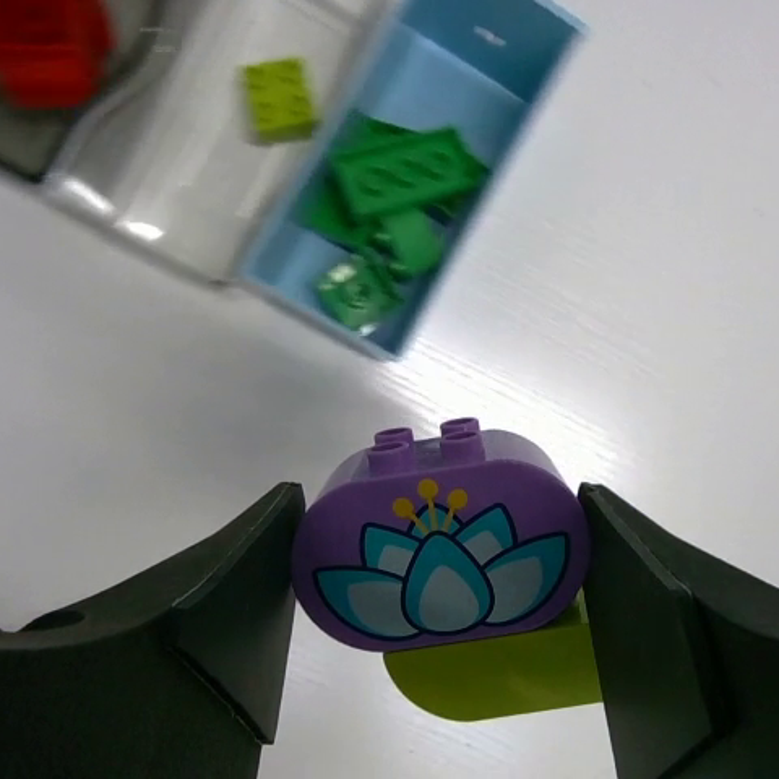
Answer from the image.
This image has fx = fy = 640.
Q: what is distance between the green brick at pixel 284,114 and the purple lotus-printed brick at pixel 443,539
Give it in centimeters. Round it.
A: about 25 centimeters
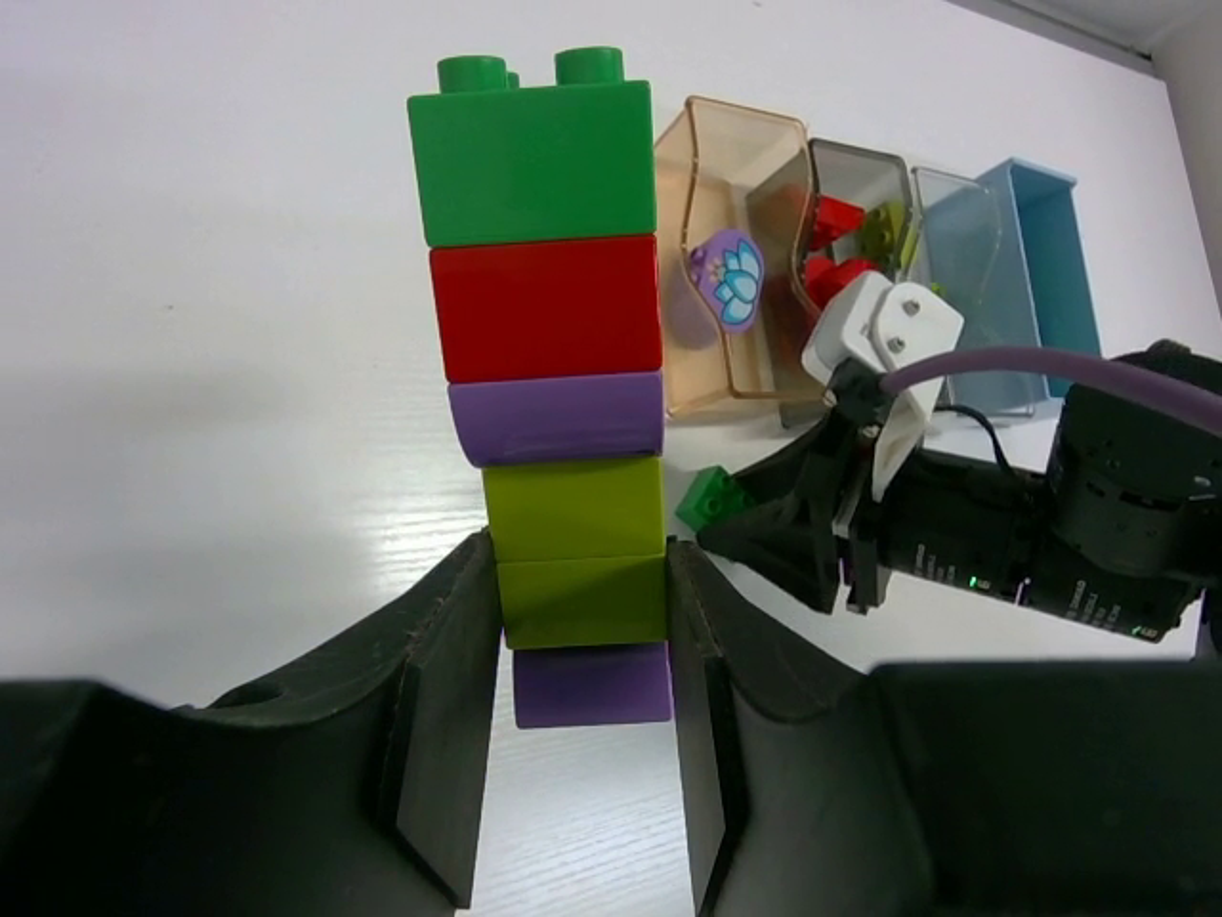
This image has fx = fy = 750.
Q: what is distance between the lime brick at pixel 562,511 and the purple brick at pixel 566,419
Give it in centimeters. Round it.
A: about 2 centimeters
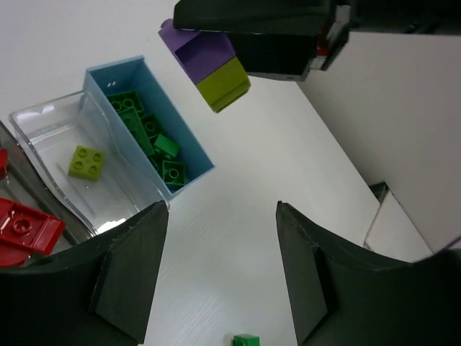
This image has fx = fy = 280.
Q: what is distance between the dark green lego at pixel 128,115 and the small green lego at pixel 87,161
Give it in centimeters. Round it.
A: about 8 centimeters
